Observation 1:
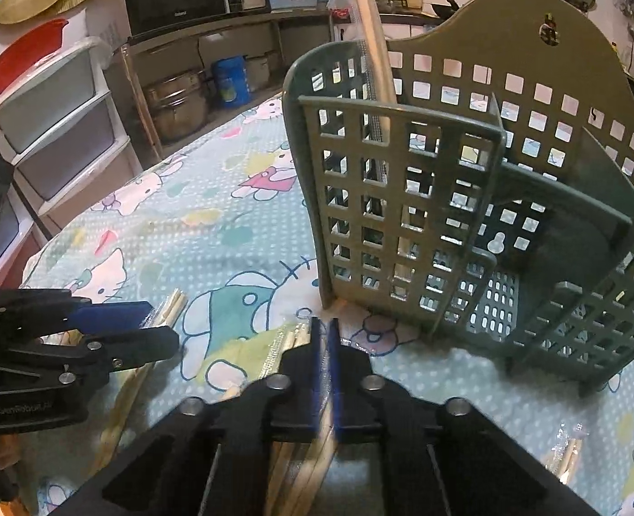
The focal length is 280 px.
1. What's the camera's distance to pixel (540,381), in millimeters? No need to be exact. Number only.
97
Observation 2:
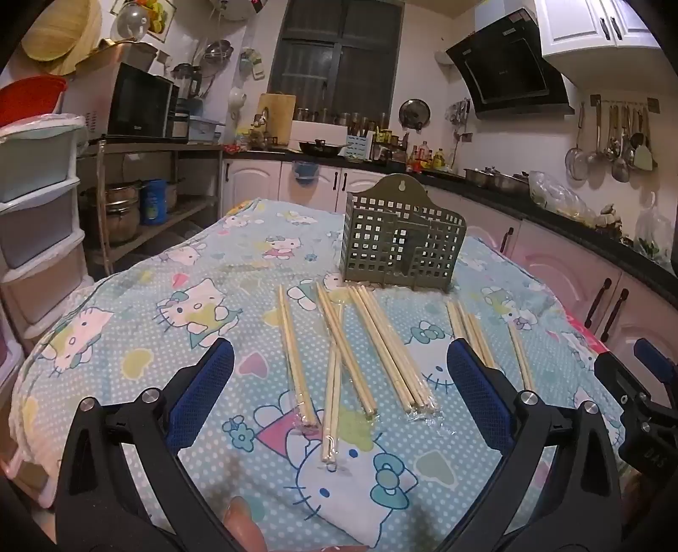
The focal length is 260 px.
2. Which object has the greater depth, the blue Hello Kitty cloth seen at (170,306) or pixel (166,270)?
pixel (166,270)
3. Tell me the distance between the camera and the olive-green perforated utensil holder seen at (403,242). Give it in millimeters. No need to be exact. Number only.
376
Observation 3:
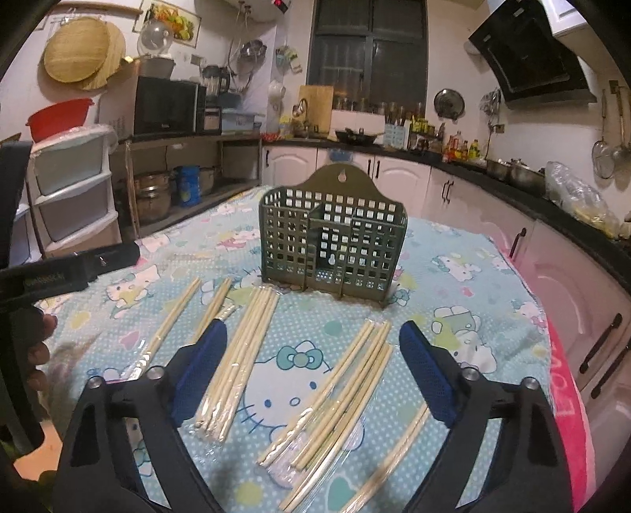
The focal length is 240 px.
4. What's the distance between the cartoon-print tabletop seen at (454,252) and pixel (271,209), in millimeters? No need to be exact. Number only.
408
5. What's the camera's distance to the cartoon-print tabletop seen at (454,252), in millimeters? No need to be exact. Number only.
471
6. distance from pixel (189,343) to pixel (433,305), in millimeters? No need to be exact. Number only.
304
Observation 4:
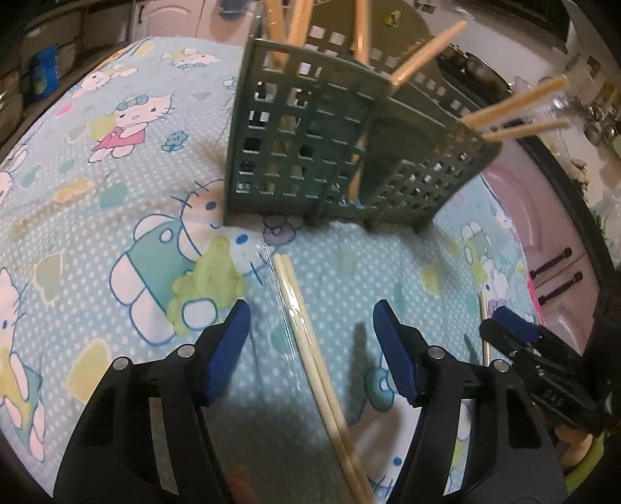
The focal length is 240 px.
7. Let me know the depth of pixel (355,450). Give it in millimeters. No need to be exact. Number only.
93
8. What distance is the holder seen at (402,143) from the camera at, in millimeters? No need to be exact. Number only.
123
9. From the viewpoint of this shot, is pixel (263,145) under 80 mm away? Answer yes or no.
no
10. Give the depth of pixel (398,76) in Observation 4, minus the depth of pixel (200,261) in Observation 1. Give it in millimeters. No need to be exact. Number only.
-48
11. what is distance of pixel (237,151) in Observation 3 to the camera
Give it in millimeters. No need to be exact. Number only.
1705
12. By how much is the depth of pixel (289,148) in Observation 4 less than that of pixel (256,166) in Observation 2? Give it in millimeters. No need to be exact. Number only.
1503
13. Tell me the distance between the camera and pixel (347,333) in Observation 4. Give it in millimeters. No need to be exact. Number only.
130
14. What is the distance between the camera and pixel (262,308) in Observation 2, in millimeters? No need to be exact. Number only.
280
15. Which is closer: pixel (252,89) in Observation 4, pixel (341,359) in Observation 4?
pixel (252,89) in Observation 4
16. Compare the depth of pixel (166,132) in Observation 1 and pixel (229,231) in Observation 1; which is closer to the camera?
pixel (229,231) in Observation 1
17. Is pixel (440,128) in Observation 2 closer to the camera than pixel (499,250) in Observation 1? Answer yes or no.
no
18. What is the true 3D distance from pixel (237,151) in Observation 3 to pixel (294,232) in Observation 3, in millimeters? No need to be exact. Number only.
1731
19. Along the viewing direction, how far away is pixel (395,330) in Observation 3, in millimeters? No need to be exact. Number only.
260
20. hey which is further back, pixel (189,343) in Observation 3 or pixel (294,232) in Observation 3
pixel (294,232) in Observation 3
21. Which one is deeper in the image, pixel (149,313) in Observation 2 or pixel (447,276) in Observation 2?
pixel (447,276) in Observation 2
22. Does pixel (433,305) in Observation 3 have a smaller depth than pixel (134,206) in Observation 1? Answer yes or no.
no
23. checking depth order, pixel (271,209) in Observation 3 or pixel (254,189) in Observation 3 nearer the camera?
pixel (271,209) in Observation 3
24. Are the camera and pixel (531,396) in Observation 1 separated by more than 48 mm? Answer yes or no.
yes
